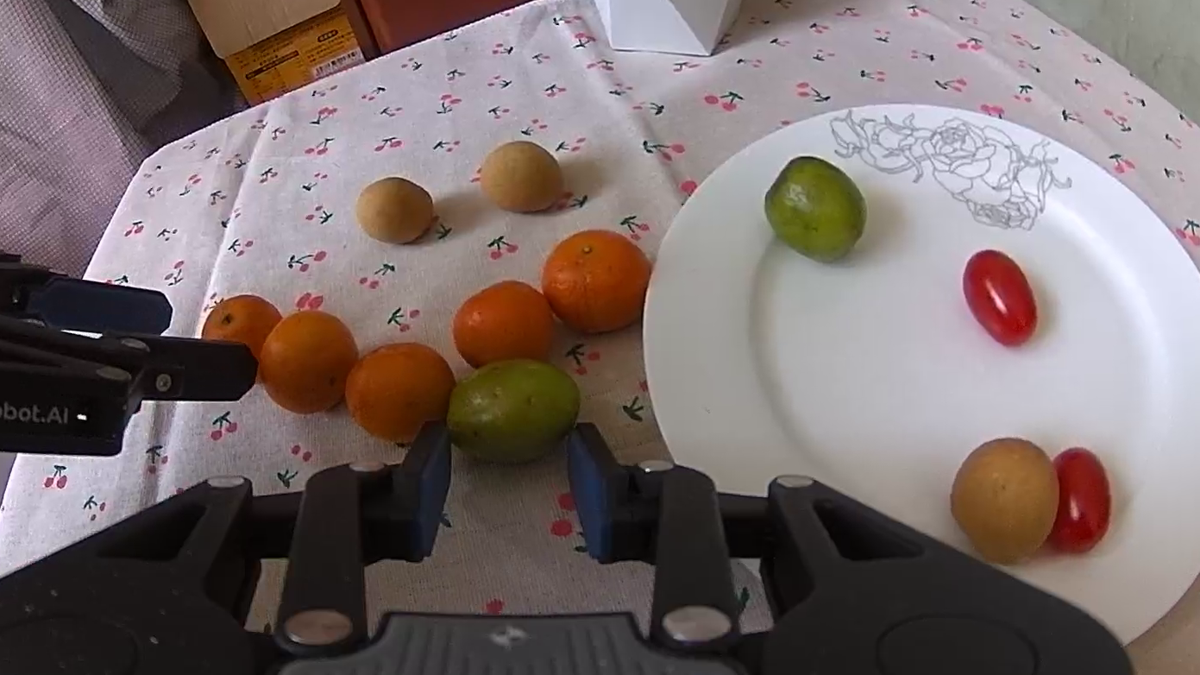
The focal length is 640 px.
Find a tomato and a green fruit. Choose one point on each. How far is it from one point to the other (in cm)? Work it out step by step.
Tomato: pixel (1001, 300), depth: about 13.9 cm
Green fruit: pixel (512, 409), depth: about 15.6 cm
Offset across the image: about 13.8 cm
Depth offset = 15.6 - 13.9 = 1.7 cm
Distance = sqrt(offset across the image^2 + depth offset^2) = sqrt(13.8^2 + 1.7^2) = 13.9 cm
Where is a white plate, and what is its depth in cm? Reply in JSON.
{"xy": [857, 375], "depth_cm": 15.6}
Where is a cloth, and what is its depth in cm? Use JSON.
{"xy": [239, 207], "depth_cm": 29.7}
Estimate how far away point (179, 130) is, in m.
0.492
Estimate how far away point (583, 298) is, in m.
0.182
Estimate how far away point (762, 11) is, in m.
0.323
